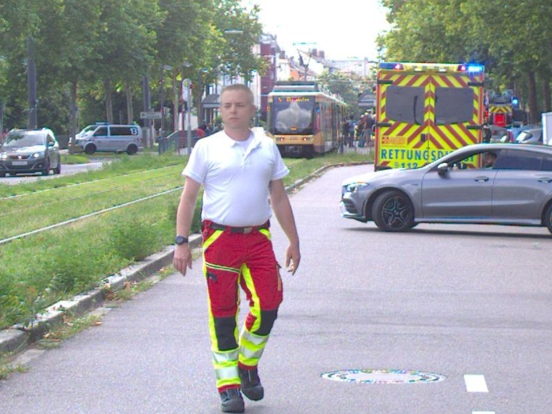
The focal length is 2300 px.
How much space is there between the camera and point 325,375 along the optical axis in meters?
14.3

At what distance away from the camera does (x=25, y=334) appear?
1559 cm

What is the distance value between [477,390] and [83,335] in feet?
12.9

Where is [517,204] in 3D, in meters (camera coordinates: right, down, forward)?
(3.70, -0.04, 35.21)

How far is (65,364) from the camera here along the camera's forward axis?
14721mm

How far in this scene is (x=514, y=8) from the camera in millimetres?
76225

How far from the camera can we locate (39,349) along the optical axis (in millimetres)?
15560

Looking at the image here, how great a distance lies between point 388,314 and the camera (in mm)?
19243

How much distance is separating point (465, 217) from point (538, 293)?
1332 cm

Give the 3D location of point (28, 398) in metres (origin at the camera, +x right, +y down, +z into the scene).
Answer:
(-1.38, 1.06, 12.83)

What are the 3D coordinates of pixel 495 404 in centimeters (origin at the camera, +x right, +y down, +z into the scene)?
(123, 110, 1289)

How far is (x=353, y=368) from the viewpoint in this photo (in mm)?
14757

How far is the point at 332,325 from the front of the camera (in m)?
18.2

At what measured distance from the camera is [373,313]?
62.8 feet
